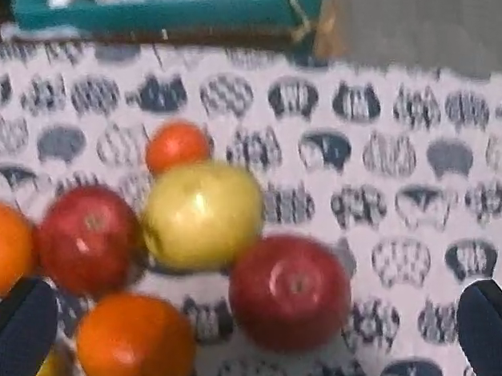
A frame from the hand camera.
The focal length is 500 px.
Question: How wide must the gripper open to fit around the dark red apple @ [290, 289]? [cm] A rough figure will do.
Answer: 7

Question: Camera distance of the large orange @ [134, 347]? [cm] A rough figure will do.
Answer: 24

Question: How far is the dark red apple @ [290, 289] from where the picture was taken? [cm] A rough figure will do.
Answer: 26

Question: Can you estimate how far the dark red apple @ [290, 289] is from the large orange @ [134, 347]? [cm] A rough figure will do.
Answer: 9

